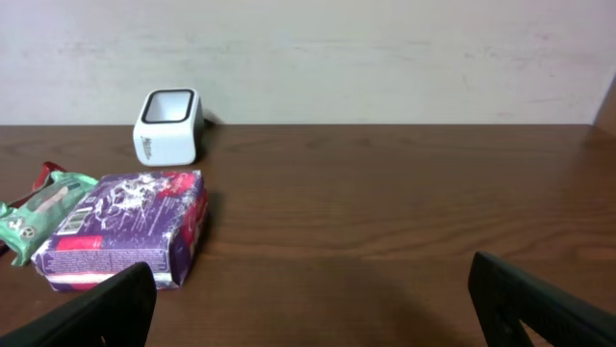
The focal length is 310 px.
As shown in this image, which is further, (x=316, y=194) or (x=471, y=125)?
(x=471, y=125)

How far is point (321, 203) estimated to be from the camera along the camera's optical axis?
1.297 feet

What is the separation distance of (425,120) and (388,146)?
0.13 meters

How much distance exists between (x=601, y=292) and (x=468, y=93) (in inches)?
15.55

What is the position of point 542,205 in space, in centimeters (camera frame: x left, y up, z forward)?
(-29.6, -4.2, 38.6)

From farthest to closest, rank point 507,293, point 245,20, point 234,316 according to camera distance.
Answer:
point 245,20
point 234,316
point 507,293

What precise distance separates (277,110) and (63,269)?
1.378 ft

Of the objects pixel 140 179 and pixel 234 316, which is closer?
pixel 234 316

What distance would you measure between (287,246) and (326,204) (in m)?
0.09

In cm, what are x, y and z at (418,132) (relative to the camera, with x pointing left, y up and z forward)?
(-20.9, 7.3, 57.6)

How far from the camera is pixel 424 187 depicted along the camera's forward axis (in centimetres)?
42.4

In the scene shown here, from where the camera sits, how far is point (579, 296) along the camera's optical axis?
276 millimetres

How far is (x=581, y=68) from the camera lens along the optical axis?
1.814ft

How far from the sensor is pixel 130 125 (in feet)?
2.02

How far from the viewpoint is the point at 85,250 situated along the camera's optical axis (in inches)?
10.38

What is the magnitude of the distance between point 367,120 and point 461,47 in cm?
20.1

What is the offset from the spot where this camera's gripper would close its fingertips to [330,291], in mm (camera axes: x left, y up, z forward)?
(-23, -74, 190)

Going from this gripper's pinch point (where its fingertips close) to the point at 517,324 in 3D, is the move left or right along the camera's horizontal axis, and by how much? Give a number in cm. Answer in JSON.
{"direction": "right", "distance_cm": 5.5}

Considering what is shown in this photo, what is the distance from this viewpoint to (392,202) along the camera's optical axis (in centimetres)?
39.5

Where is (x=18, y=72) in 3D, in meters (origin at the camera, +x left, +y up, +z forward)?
(0.529, 0.184, 0.573)

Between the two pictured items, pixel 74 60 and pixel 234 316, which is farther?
pixel 74 60

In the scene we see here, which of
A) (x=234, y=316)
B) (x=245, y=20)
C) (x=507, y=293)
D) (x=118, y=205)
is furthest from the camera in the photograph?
(x=245, y=20)

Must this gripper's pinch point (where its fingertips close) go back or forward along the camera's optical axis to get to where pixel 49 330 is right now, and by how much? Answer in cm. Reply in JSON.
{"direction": "back", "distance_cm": 3.4}

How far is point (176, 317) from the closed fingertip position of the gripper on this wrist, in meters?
0.22

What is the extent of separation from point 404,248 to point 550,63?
48.2 centimetres

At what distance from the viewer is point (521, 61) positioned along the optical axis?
547mm

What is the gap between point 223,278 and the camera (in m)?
0.30
